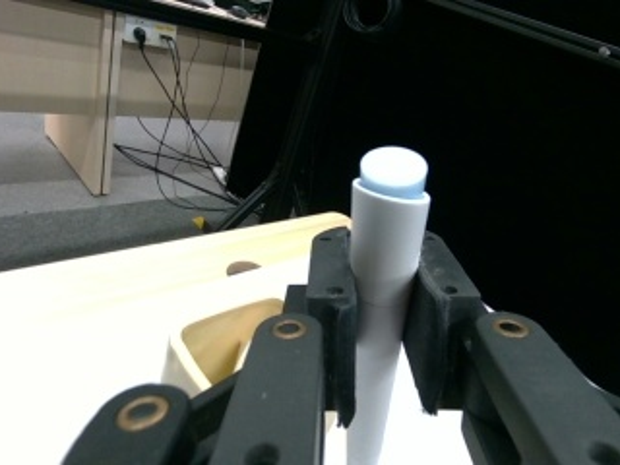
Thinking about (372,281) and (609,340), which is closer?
(372,281)

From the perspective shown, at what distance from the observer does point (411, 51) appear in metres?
1.22

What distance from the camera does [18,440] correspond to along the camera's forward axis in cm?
26.6

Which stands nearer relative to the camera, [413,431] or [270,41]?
[413,431]

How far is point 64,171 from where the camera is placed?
1.78 meters

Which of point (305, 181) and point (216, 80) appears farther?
point (216, 80)

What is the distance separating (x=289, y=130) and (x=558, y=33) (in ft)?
2.69

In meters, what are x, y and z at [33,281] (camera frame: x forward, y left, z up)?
(0.396, 0.249, -0.045)

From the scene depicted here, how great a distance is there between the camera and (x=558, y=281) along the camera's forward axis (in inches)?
41.11

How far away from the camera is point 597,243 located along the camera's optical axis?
0.97m

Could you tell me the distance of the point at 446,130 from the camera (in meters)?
1.18

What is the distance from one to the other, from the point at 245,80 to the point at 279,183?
0.57 meters

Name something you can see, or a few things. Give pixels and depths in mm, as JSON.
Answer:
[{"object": "white marker", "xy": [384, 281], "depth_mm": 88}]

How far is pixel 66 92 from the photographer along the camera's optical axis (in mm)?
1412

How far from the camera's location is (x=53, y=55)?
133.4cm

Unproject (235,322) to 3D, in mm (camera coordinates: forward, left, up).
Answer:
(264, 46, -56)

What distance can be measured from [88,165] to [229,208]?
0.57 meters

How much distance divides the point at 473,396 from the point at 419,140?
124.9 cm
